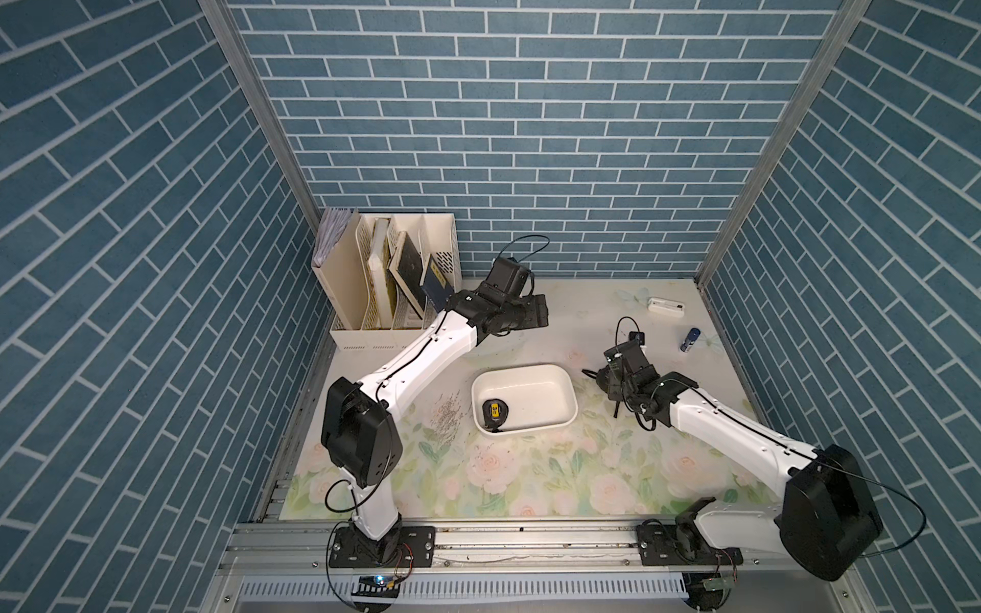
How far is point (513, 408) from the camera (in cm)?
94.7
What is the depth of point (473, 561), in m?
0.74
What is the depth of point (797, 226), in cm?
86.7
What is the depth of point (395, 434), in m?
0.48
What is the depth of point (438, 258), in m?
1.14
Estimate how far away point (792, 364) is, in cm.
88.7
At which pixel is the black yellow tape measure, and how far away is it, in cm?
(495, 410), 90.5 cm
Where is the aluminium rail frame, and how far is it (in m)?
(543, 568), 0.734 m
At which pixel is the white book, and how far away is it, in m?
(380, 264), 0.899 m
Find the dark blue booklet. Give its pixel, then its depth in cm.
(436, 286), 106.9 cm
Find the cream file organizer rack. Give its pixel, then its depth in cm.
(383, 280), 93.3 cm
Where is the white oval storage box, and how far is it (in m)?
(538, 397), 0.962 m
